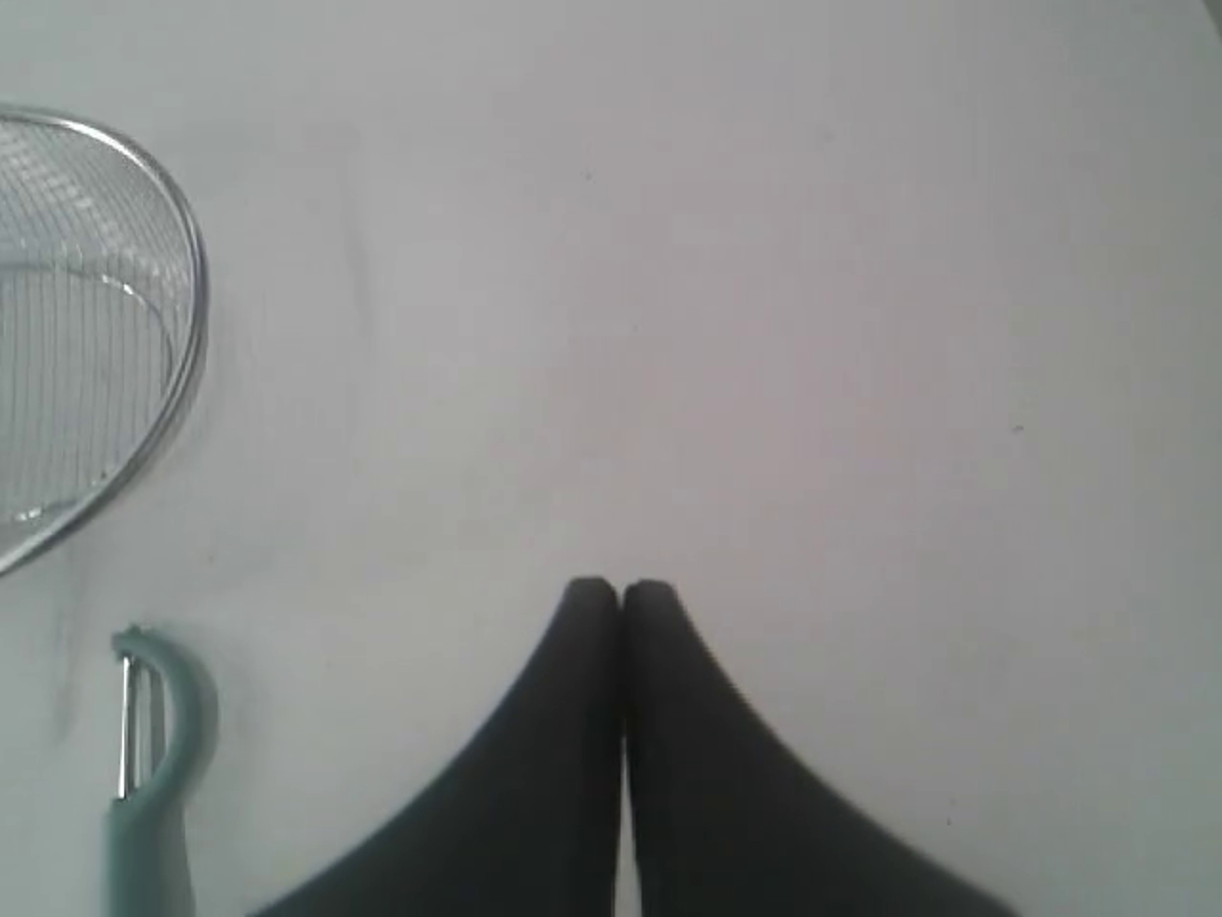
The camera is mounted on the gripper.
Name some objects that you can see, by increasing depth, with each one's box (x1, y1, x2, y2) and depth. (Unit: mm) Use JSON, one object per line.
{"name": "green handled utensil", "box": [105, 629, 202, 917], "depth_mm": 343}
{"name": "metal mesh strainer", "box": [0, 107, 206, 575], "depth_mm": 422}

